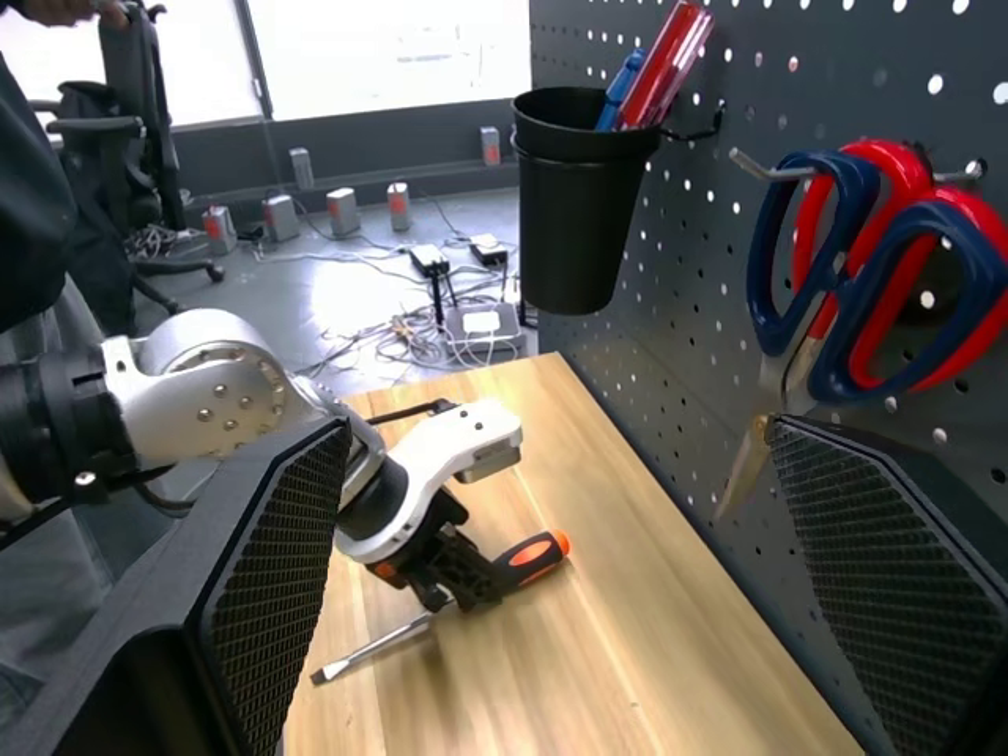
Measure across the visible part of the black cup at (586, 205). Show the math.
Actual size ≈ 13.9 cm
Opposite edges: (586, 88), (586, 312)
Apparent size = 312 − 88 = 224 px
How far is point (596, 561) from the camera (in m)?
0.437
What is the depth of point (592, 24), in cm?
45.8
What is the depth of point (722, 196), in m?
0.355
